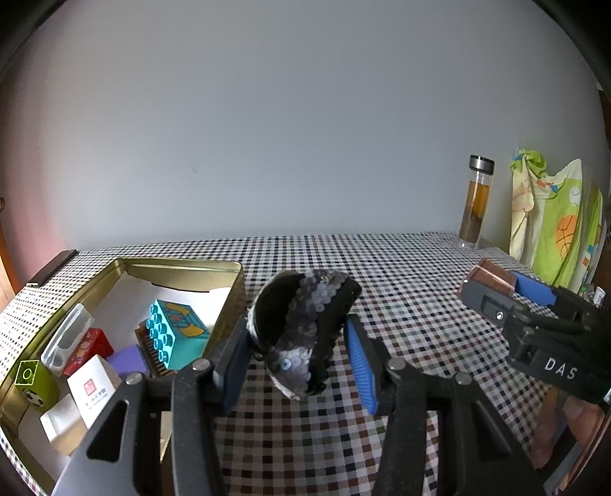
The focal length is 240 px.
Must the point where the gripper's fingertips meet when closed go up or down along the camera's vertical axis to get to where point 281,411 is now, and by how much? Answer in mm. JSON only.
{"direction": "down", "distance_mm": 77}

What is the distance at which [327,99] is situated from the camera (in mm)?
348

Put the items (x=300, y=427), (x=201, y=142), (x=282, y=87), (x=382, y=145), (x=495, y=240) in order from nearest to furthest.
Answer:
(x=300, y=427)
(x=282, y=87)
(x=201, y=142)
(x=382, y=145)
(x=495, y=240)

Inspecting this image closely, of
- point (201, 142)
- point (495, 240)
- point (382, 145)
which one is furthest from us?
point (495, 240)

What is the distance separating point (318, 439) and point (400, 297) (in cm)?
20.5

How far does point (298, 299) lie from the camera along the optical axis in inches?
4.30

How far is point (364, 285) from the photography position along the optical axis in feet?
0.989

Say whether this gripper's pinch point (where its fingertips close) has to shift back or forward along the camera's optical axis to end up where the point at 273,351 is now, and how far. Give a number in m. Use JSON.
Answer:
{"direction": "back", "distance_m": 0.036}

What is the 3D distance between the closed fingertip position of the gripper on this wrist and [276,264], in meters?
0.220

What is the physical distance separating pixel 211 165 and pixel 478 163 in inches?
21.23

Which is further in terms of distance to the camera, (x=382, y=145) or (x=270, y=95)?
(x=382, y=145)

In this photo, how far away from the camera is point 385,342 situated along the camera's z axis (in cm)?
20.9

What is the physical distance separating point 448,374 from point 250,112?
46.7cm

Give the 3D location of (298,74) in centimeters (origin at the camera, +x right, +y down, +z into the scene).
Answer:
(-0.1, -33.2, 32.1)

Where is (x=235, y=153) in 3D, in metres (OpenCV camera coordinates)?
(-0.115, -0.191, 0.379)

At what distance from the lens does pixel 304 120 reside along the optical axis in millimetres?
365

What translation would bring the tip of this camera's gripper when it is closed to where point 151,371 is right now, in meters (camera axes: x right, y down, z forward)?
(-0.116, 0.053, 0.011)

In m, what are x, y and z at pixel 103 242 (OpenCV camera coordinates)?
(-0.462, -0.041, 0.408)

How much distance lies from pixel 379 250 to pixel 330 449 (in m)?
0.340

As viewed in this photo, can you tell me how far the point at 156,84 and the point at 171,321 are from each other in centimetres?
43.9

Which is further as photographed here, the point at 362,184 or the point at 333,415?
the point at 362,184

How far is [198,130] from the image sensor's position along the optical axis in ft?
1.139

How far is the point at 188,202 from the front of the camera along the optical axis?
0.407 meters

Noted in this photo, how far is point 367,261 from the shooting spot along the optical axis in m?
0.360

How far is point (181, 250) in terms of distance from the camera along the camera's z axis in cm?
38.6

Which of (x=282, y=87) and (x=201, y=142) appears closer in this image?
(x=282, y=87)

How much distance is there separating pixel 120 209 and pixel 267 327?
489mm
